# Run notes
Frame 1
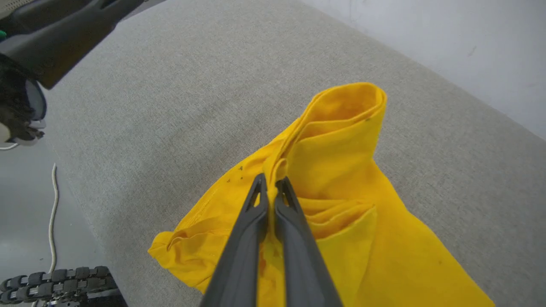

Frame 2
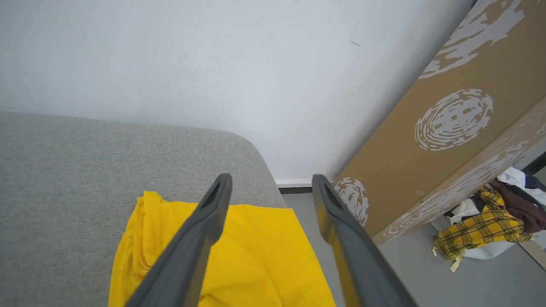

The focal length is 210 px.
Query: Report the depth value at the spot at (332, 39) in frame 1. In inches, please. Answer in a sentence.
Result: The range from the camera to the spot at (332, 39) in frame 1 is 13.3 in.
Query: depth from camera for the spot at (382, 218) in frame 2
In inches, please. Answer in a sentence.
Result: The spot at (382, 218) in frame 2 sits 30.9 in from the camera.
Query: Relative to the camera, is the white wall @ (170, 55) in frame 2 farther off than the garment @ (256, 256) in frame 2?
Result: Yep.
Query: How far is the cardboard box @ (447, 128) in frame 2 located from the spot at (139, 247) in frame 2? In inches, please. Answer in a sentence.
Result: The actual distance between the cardboard box @ (447, 128) in frame 2 and the spot at (139, 247) in frame 2 is close to 30.3 in.
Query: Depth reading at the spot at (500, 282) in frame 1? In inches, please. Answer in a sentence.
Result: The spot at (500, 282) in frame 1 is at a depth of 6.6 in.
